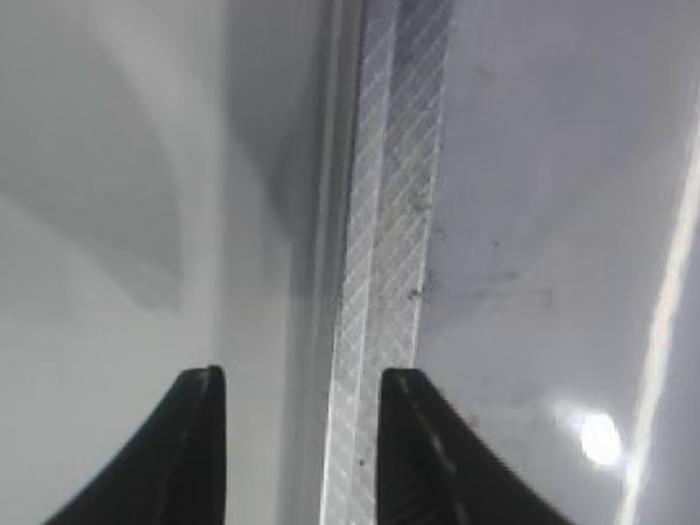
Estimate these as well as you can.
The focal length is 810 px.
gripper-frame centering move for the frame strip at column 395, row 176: Right: 1.4 centimeters, up: 3.5 centimeters
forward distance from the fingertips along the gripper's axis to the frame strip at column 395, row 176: 2.4 centimeters
